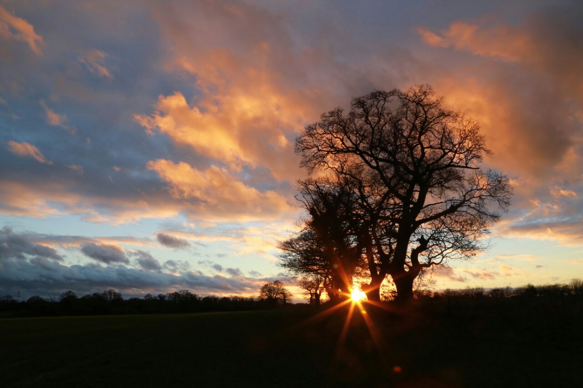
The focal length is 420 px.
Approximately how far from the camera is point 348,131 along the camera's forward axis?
2514 centimetres

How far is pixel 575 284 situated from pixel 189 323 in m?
29.6

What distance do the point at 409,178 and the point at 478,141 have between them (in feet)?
13.8

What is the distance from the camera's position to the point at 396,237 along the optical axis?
24312 mm

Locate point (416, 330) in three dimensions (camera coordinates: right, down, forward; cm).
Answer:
(660, 724, 2253)

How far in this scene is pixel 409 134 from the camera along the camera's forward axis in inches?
947

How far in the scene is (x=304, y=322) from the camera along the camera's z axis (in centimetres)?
2872

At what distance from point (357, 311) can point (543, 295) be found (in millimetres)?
11070

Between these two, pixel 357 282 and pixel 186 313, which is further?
pixel 186 313

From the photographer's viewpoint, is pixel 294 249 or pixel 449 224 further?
pixel 294 249

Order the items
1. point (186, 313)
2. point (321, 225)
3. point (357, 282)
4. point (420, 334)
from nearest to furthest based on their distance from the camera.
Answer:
point (420, 334), point (321, 225), point (357, 282), point (186, 313)

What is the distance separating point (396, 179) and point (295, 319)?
515 inches

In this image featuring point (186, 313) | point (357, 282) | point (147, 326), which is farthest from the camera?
point (186, 313)

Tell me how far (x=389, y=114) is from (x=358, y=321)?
12.3 m

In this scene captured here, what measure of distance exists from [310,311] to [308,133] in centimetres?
1842

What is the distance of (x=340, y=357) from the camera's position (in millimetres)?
19516

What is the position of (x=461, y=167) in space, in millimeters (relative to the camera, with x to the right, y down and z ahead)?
(9520, -1478, 23781)

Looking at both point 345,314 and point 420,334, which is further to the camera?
point 345,314

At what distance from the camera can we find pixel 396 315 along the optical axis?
23562 millimetres

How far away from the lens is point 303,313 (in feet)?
120

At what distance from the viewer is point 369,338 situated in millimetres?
21781

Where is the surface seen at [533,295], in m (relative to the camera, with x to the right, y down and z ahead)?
(14.38, 6.07, 25.30)

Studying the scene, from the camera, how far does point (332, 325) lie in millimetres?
25797
